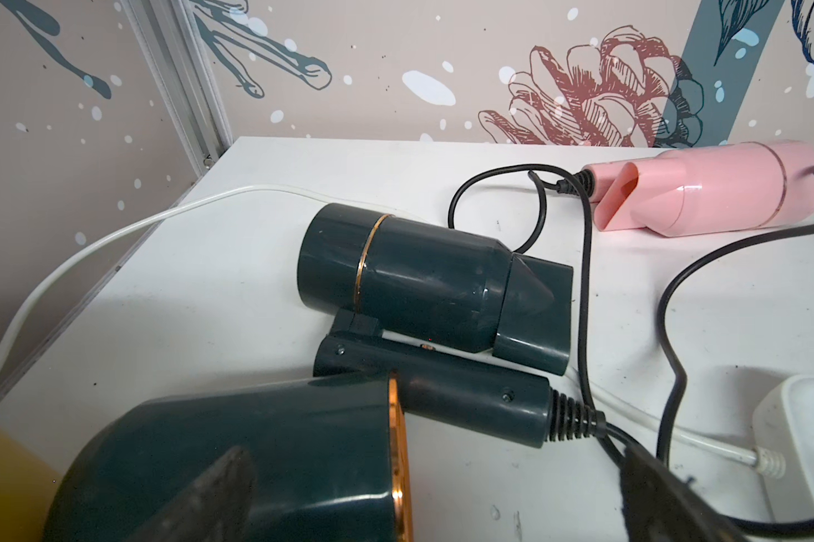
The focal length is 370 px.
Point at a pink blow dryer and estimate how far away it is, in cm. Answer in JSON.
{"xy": [741, 186], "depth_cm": 27.6}
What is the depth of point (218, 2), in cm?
38.8
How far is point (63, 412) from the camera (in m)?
0.20
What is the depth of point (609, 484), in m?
0.18
